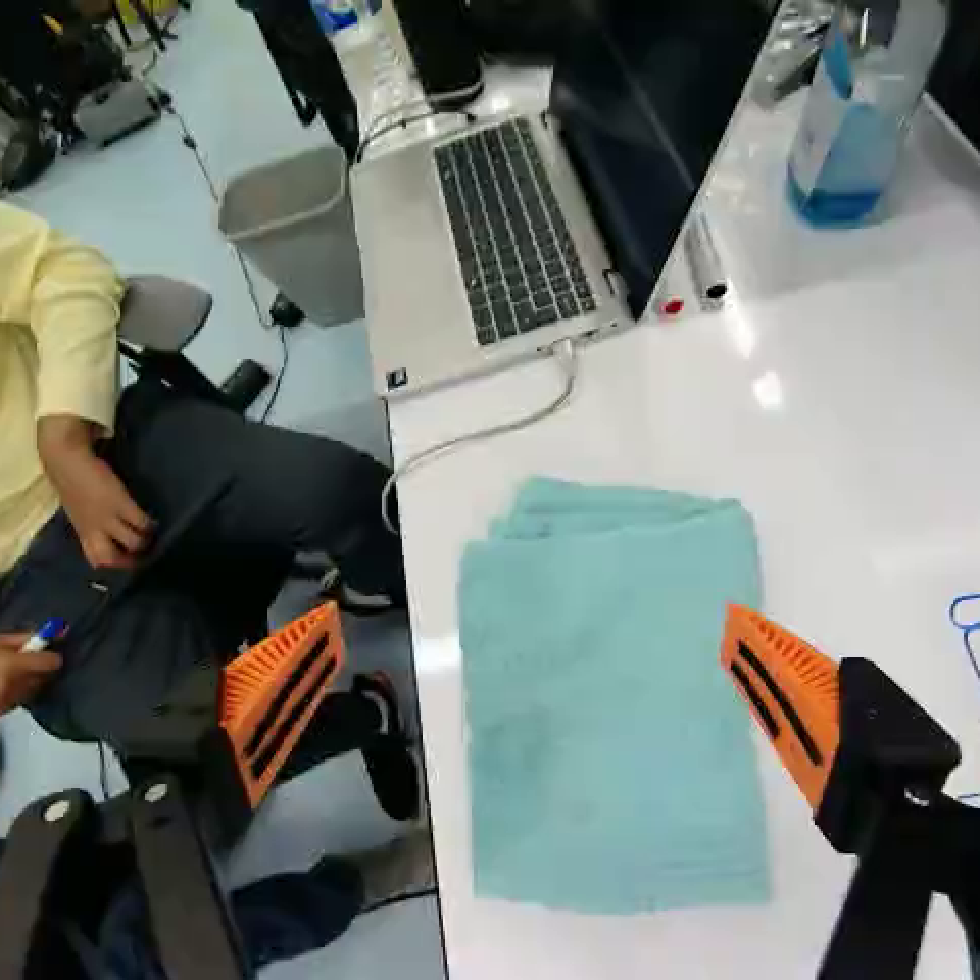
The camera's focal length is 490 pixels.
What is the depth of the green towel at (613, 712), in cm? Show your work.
Physical size ~ 24.8 cm
Edge pixels: (607, 487), (619, 913)
Size in the image = sqrt((619 - 607)**2 + (913 - 487)**2) = 426 px
Distance from the camera = focal length * physical size / size in the image = 490 * 24.8 / 426 = 28.5 cm
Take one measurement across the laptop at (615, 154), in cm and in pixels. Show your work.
Physical size ~ 33.5 cm
Edge pixels: (371, 338), (762, 44)
Size in the image = sqrt((762 - 371)**2 + (338 - 44)**2) = 489 px
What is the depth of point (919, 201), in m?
0.392
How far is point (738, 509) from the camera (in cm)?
31.3
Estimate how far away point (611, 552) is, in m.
0.321
